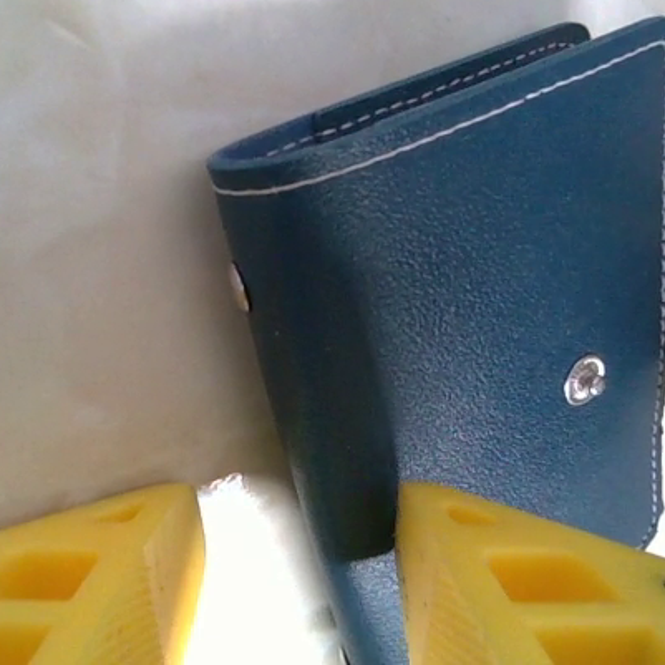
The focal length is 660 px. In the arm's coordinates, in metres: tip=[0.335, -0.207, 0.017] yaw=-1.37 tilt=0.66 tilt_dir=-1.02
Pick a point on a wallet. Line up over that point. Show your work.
Wallet: at (480, 286)
Going straight down, the gripper lands at: (291, 510)
Error right in the image ≈ 0.021 m
Error up in the image ≈ 0.033 m
Image right, in the arm's axes = (cos(yaw), sin(yaw)) = (cos(-1.37), sin(-1.37)) = (0.199, -0.980)
Image up, in the arm's axes = (-sin(yaw), cos(yaw)) = (0.980, 0.199)
Move = error right × image right + error up × image up = 0.021 × (0.199, -0.980) + 0.033 × (0.980, 0.199) = (0.037, -0.014) m
Goal = tip + move = (0.335, -0.207) + (0.037, -0.014) = (0.372, -0.221) m
Distance to move = √(0.037² + (-0.014)²) = 0.040 m
Lined up before the move (within 0.02 m)? 0.040 ≥ 0.02, so no
